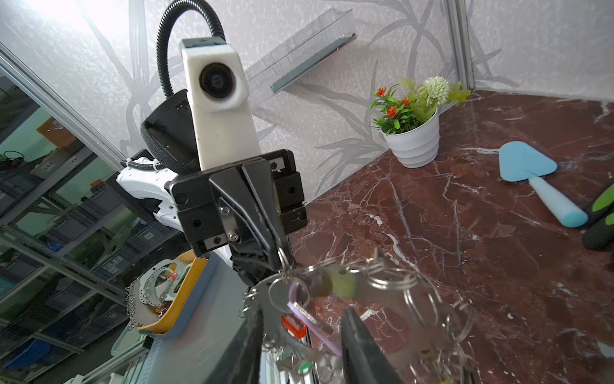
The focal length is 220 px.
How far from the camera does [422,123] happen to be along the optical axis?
0.525 m

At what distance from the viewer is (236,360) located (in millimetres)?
65

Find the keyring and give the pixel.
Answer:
[266, 295]

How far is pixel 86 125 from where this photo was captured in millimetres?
593

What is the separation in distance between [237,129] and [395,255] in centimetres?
39.3

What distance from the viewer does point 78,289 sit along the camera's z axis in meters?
2.255

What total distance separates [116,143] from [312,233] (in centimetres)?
62.3

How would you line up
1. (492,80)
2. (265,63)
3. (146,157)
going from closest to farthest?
(146,157) → (265,63) → (492,80)

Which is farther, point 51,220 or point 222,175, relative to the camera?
point 51,220

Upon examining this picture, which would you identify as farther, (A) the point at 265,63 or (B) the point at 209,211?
(A) the point at 265,63

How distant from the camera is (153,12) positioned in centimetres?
52.1

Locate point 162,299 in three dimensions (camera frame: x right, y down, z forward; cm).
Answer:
(-43.2, 31.6, 68.8)

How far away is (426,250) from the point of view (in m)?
0.408

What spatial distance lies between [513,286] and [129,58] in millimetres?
897

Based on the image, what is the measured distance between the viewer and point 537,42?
49.4 centimetres

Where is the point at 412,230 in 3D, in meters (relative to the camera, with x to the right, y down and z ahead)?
(0.238, 0.073, 0.451)

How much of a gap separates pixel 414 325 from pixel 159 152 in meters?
0.252

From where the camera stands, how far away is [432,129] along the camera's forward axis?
1.634ft
